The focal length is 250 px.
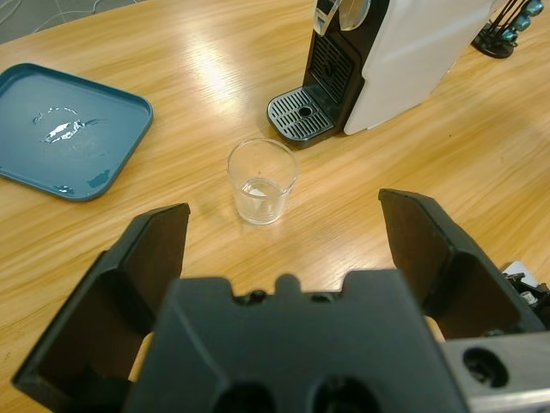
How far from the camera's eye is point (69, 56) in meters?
0.384

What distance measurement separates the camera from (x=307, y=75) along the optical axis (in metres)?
0.355

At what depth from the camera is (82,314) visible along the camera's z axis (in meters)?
0.064

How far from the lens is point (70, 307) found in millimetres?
62

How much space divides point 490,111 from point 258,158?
438 millimetres

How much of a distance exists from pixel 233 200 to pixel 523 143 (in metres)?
0.500

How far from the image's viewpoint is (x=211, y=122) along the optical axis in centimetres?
36.9

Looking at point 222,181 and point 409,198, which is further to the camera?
point 222,181

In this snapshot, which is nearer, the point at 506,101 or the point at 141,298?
the point at 141,298

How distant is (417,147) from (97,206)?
1.484 feet

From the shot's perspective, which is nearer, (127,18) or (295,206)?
(295,206)

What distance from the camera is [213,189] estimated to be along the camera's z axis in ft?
1.090

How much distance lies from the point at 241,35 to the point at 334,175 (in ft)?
1.006

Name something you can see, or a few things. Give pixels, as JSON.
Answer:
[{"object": "glass", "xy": [260, 181]}]

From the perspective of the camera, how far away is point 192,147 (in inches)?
13.81

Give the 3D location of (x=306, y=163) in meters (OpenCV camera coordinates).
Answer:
(0.037, -0.086, 0.364)

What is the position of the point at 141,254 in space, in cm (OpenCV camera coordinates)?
(-4.5, 1.0, 8.2)

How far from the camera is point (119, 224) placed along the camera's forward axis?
11.88 inches
